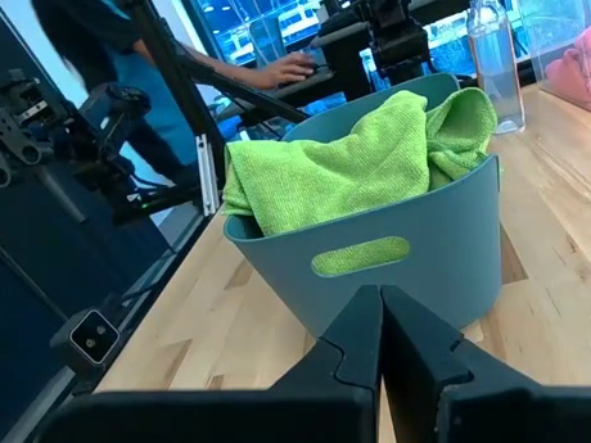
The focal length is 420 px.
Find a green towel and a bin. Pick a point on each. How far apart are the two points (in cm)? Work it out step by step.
Green towel: at (303, 181), depth ≈ 30.9 cm
Bin: at (446, 220), depth ≈ 23.5 cm
Difference in the image plane ≈ 9.3 cm
Depth difference = 30.9 − 23.5 = 7.4 cm
Total distance = √(difference in the image plane² + depth difference²) = √(9.3² + 7.4²) = 11.9 cm
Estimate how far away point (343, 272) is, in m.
0.253
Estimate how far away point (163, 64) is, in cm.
67.6
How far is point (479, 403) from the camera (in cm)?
4.9
